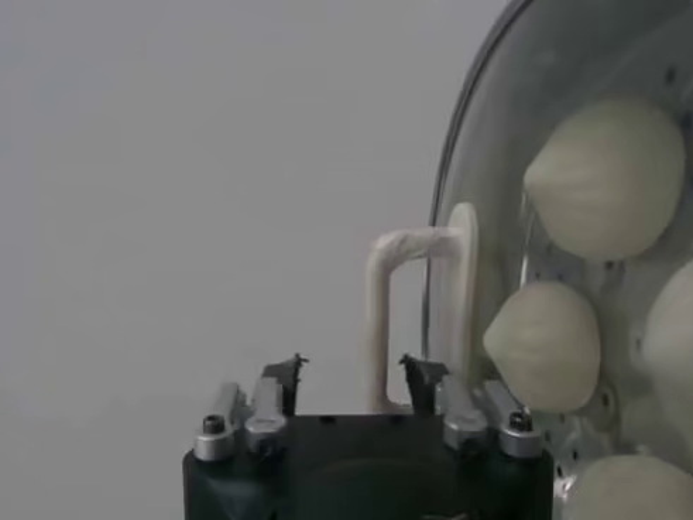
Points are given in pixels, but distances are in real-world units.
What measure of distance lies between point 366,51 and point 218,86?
171 millimetres

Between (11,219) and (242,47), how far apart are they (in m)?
0.298

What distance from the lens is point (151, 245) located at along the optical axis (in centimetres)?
47.4

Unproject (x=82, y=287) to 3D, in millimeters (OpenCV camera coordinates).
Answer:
(-265, 28, 454)

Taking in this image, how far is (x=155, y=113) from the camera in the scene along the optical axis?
1.602 ft

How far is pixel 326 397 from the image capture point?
49.1 cm

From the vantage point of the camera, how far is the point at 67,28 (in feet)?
1.570

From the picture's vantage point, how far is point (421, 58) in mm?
534

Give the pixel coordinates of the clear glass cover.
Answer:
[476,129]

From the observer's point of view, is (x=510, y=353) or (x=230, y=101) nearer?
(x=510, y=353)

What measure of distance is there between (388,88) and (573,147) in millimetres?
337

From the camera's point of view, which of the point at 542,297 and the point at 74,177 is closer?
the point at 542,297

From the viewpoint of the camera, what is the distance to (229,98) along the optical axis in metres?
0.503

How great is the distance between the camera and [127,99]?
48.4 centimetres

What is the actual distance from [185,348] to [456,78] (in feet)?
1.385

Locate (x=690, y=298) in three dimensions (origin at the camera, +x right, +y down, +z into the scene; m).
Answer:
(0.106, 0.012, 0.146)

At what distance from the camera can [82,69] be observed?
477 mm

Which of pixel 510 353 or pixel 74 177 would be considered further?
pixel 74 177

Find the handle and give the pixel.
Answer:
(377, 304)
